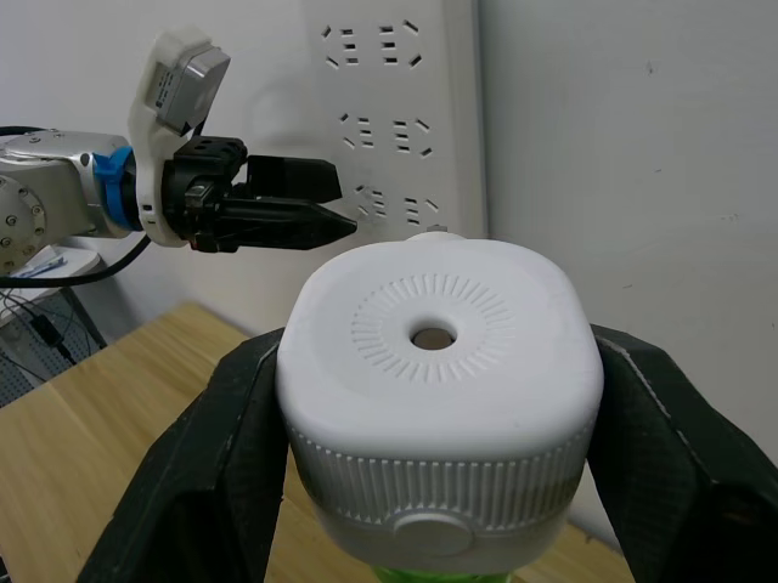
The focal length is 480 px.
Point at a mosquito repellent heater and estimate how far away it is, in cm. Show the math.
Location: (441, 369)
Endpoints: (279, 390), (594, 415)
Apparent size = √((594 − 279)² + (415 − 390)²) = 316 px
True size ≈ 4.8 cm
Distance from the camera = focal length × true size / apparent size = 480 × 4.8 / 316 = 7.3 cm
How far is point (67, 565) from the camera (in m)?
0.410
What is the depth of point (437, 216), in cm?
25.6
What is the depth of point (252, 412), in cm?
6.9
